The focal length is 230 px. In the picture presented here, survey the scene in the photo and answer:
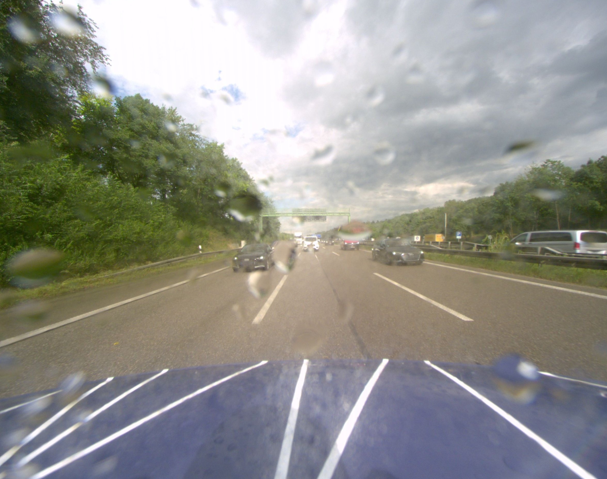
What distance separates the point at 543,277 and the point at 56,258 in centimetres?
1858

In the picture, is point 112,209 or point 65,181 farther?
point 112,209

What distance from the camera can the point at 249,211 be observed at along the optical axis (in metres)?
41.8

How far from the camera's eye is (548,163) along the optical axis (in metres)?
42.7

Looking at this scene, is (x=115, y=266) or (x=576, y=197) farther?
(x=576, y=197)

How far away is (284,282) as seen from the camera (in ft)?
30.4

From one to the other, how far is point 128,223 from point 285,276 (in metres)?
10.5

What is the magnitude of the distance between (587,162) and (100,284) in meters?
82.2

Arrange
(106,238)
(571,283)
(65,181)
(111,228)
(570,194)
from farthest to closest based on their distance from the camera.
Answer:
(570,194)
(111,228)
(106,238)
(65,181)
(571,283)

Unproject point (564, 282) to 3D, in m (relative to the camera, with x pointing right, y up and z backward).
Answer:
(7.88, -1.30, -6.97)

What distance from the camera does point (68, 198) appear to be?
38.6 ft

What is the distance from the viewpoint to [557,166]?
42.6 m

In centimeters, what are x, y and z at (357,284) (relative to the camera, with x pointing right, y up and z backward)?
(193, -162, -837)

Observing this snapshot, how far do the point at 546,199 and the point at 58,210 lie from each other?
6468cm

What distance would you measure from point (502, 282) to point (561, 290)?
1.39m

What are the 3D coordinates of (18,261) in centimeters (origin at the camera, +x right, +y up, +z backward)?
(-1096, -87, -915)

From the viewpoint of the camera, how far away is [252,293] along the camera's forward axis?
293 inches

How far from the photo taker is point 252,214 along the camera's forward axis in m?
42.7

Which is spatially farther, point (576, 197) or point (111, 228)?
point (576, 197)

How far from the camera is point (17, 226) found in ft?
30.5

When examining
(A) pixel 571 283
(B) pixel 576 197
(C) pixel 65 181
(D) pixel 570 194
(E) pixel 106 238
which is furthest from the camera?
(B) pixel 576 197

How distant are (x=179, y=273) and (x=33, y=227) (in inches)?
233

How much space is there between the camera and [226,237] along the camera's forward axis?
126 ft
